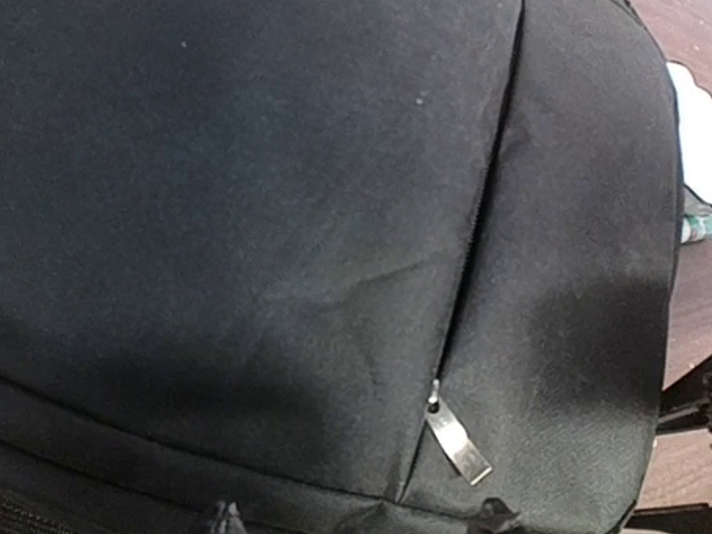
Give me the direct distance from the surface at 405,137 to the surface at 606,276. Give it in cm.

Around 8.9 centimeters

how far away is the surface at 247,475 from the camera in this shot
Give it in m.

Around 0.124 meters

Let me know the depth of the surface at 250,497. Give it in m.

Around 0.125 meters

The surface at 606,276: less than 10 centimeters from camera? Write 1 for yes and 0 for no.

0

